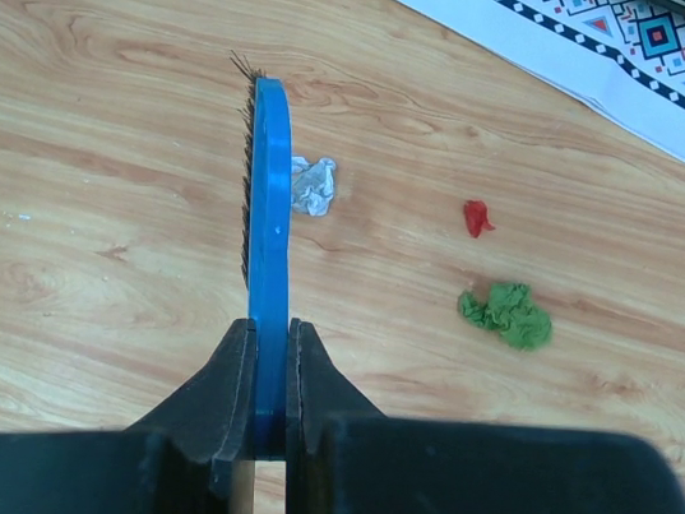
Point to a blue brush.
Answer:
[269,225]

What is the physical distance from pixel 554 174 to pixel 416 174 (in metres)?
0.111

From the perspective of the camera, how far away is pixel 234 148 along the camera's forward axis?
420 mm

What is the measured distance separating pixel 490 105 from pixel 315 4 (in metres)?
0.161

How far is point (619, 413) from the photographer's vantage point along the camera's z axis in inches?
17.60

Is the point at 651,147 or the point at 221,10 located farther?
the point at 651,147

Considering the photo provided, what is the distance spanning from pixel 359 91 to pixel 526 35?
5.68 inches

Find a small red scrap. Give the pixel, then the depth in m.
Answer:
(477, 218), 0.442 m

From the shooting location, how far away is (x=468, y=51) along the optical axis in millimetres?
461

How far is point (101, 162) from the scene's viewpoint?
40.1cm

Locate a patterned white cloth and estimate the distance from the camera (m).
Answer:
[626,73], 0.476 m

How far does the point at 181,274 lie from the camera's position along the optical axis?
402 mm

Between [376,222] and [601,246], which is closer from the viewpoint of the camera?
[376,222]

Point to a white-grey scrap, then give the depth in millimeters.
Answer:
(313, 184), 412 millimeters

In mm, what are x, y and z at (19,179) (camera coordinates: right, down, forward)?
(-246, -60, 389)

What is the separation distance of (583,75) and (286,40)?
0.240 m

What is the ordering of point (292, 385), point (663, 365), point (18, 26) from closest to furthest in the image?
point (292, 385)
point (18, 26)
point (663, 365)

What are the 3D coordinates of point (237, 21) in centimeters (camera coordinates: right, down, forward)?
(-8.4, -18.8, 43.2)

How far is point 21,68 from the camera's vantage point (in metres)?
0.398

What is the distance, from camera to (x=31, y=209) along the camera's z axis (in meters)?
0.388

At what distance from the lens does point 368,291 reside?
16.72 inches

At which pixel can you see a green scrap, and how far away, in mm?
(508, 315), 413 mm
